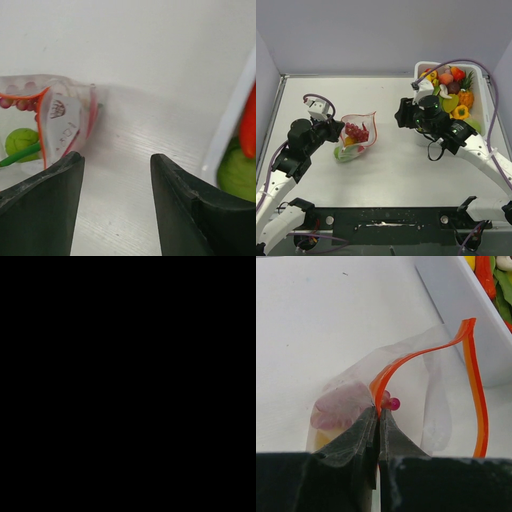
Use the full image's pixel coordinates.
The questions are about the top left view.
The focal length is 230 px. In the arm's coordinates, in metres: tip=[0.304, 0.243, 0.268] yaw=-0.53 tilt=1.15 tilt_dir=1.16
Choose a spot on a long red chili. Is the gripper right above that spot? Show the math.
Long red chili: pixel (255, 114)
Going straight down, the gripper lands at: (157, 176)
Error right in the picture: about 0.132 m
Error up in the picture: about 0.064 m
Picture right, in the arm's axes = (cos(yaw), sin(yaw)) = (cos(-0.53), sin(-0.53)) = (0.863, -0.506)
Picture up, in the arm's axes = (-sin(yaw), cos(yaw)) = (0.506, 0.863)
Move = error right * picture right + error up * picture up = 0.132 * (0.863, -0.506) + 0.064 * (0.506, 0.863) = (0.146, -0.012) m
Goal = tip + move = (0.304, 0.243) + (0.146, -0.012) = (0.450, 0.231) m
Length of the move = sqrt(0.146^2 + (-0.012)^2) = 0.146 m
Lined up (within 0.02 m)? 0.146 >= 0.02, so no
